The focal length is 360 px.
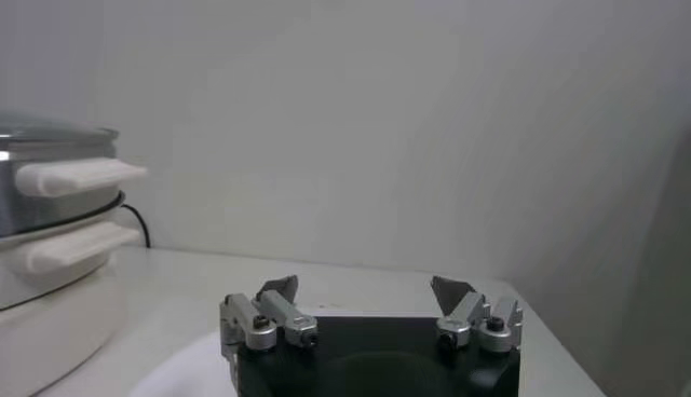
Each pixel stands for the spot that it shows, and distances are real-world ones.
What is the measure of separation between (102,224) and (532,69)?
58.5cm

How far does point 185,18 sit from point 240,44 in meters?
0.099

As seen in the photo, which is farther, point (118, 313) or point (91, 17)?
point (91, 17)

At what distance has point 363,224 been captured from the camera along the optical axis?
0.605 metres

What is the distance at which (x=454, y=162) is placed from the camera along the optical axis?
1.870ft

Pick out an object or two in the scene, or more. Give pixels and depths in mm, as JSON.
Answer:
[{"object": "steamer", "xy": [42, 140], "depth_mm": 274}]

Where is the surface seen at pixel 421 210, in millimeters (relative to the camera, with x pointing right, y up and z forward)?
(119, -13, 592)

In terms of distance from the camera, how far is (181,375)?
30.3cm

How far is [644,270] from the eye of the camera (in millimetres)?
584

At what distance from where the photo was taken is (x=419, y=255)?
609 millimetres

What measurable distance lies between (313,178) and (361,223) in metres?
0.110

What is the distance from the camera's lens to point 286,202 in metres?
0.608

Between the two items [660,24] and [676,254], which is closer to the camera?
[660,24]

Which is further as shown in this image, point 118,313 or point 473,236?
point 473,236

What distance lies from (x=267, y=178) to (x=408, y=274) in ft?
0.943

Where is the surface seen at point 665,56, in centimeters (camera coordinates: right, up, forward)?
(45.6, 21.1, 51.3)

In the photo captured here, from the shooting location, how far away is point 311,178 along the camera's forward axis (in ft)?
1.953

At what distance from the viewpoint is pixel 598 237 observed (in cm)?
57.8
